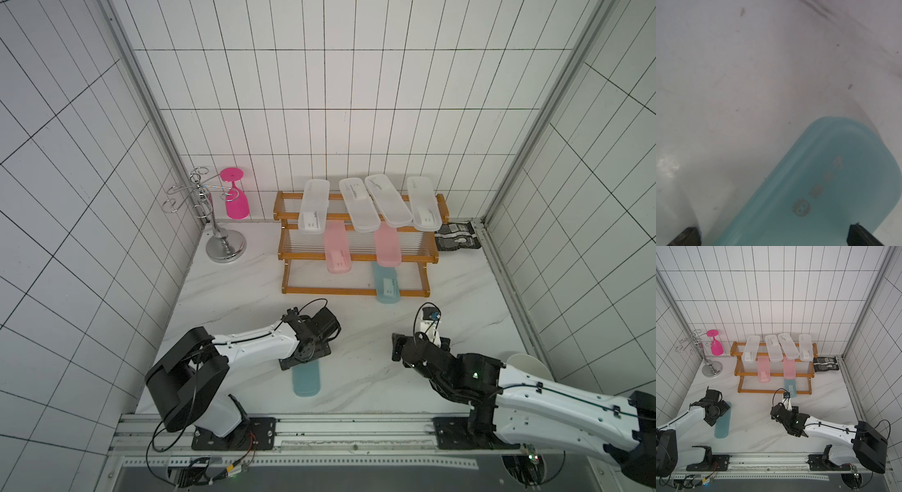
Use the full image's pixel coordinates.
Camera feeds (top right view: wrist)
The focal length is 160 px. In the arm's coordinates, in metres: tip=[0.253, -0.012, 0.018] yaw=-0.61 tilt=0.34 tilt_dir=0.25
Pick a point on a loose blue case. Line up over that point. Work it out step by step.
Loose blue case: at (817, 184)
Going straight down, the gripper lands at: (765, 226)
Offset right in the image ≈ 0.034 m
Offset up in the image ≈ 0.023 m
Image right, in the arm's axes = (cos(yaw), sin(yaw)) = (cos(-0.61), sin(-0.61)) = (0.820, -0.573)
Image up, in the arm's axes = (-sin(yaw), cos(yaw)) = (0.573, 0.820)
Move = offset right × image right + offset up × image up = 0.034 × (0.820, -0.573) + 0.023 × (0.573, 0.820) = (0.041, -0.001) m
Goal = tip + move = (0.253, -0.012) + (0.041, -0.001) = (0.294, -0.013) m
Distance to move = √(0.041² + (-0.001)²) = 0.041 m
Lined up to begin with (within 0.02 m)? 0.041 ≥ 0.02, so no
